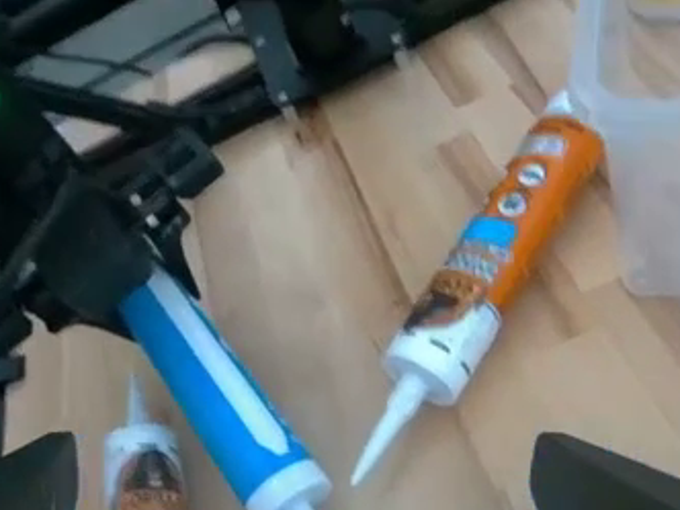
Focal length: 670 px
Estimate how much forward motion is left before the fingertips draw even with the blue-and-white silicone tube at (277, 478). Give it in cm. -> 19.8 centimetres forward.
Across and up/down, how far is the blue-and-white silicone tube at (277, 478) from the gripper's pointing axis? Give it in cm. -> Move the gripper 0.5 centimetres to the right and 12.6 centimetres down.
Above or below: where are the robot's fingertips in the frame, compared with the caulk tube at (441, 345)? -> The robot's fingertips appear below the caulk tube at (441, 345) in the frame.
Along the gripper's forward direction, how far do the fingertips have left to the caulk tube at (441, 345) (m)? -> 0.239 metres from the fingertips.
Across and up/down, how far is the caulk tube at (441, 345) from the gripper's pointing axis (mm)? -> The sideways and vertical offset from the gripper's axis to the caulk tube at (441, 345) is 94 millimetres to the right and 69 millimetres down.
